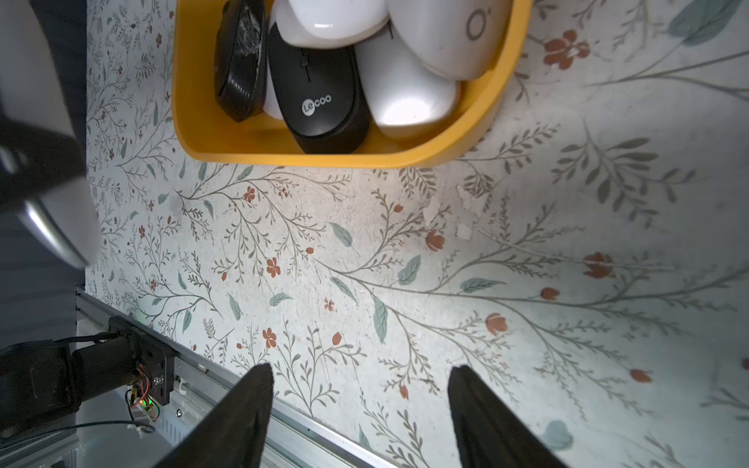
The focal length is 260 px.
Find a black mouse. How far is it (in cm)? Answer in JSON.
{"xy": [313, 75], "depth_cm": 17.0}
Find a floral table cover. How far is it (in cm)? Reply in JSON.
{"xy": [547, 262], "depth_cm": 14.5}
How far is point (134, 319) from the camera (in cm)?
41.1
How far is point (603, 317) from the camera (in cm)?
13.3
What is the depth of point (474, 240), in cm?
16.4
